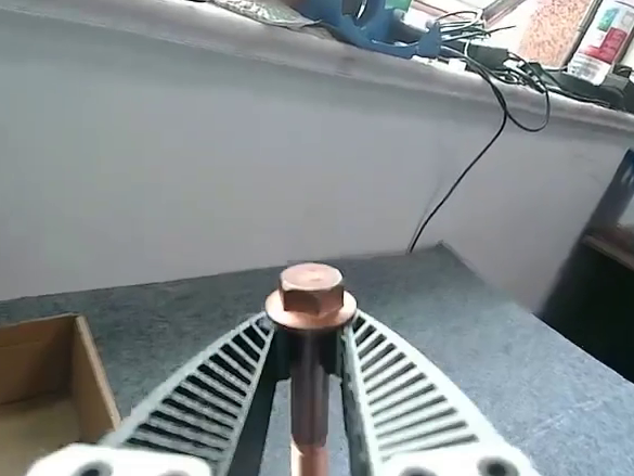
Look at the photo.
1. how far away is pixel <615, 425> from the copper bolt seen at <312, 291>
The distance from the copper bolt seen at <312, 291> to pixel <615, 425> is 0.562 m.
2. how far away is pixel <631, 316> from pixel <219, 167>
The distance from pixel <219, 167> to pixel <631, 316> is 1.156 m.
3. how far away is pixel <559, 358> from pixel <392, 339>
The distance from pixel <392, 339> to pixel <559, 358> is 0.601 m.
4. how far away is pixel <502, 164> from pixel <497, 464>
The distance from pixel <497, 464> to pixel <502, 164> is 0.769 m.
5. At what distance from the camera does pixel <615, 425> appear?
Pixel <615, 425> is at a depth of 0.530 m.
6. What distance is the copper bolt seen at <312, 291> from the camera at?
The copper bolt seen at <312, 291> is at a depth of 0.109 m.
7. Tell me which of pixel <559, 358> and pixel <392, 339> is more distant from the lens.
Of the two, pixel <559, 358> and pixel <392, 339>, the farther is pixel <559, 358>.
